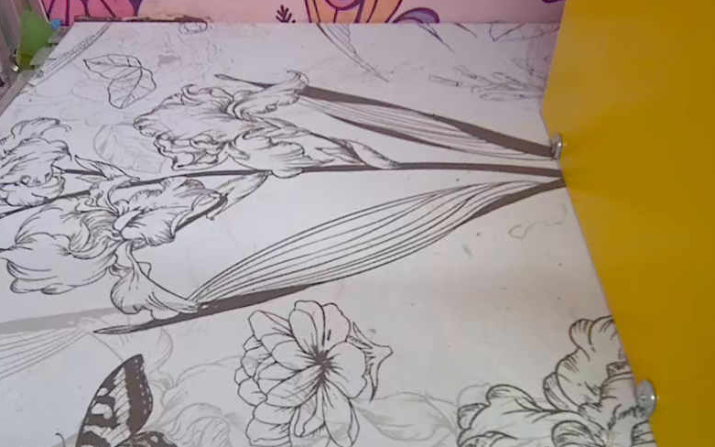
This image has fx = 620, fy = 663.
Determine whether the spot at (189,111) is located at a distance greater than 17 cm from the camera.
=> yes
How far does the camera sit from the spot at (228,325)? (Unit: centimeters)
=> ~23.2 cm
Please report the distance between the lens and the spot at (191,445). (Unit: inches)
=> ~7.7 in
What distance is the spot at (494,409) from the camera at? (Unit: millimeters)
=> ~207 mm
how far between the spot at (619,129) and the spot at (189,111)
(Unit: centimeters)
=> ~21.4 cm
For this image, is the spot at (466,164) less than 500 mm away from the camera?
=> yes
